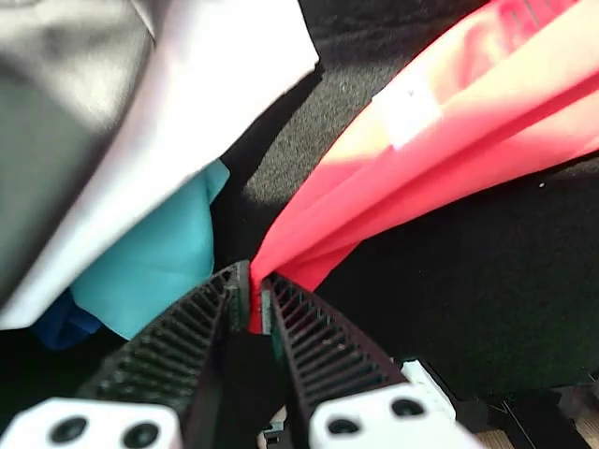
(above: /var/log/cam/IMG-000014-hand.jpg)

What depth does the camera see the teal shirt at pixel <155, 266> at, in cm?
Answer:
Close to 20.8 centimetres.
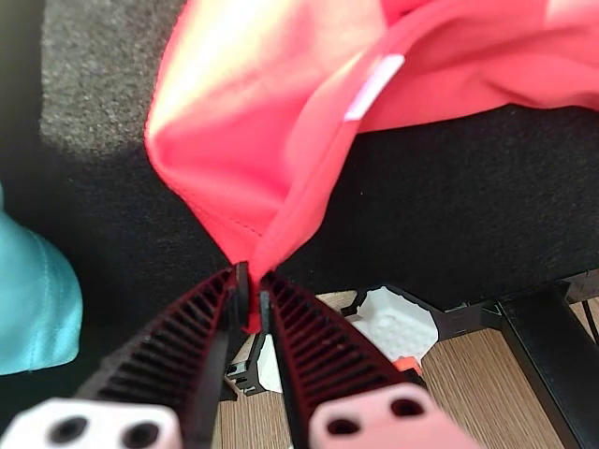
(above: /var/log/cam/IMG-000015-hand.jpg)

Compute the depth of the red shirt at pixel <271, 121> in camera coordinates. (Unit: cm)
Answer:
Depth: 13.8 centimetres.
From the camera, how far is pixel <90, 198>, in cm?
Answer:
Roughly 16.4 centimetres.
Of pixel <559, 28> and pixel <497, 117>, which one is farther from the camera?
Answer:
Pixel <497, 117> sits farther back.
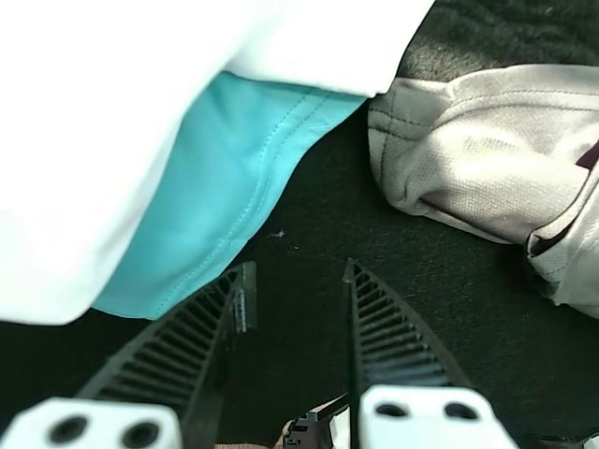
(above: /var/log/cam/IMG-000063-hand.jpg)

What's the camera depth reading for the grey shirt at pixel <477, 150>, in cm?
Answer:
It's about 18.2 centimetres away.
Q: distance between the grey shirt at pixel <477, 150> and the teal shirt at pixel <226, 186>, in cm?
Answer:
Best guess: 10.8 centimetres.
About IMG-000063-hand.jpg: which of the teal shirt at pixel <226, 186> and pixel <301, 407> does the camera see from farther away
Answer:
Pixel <301, 407> sits farther back.
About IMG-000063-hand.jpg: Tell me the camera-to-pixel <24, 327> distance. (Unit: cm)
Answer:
Somewhere near 22.3 centimetres.
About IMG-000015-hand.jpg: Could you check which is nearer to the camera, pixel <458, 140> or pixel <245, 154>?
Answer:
Pixel <245, 154> is nearer.
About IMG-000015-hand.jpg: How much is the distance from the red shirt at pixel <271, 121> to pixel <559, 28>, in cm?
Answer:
It comes to 9.2 centimetres.
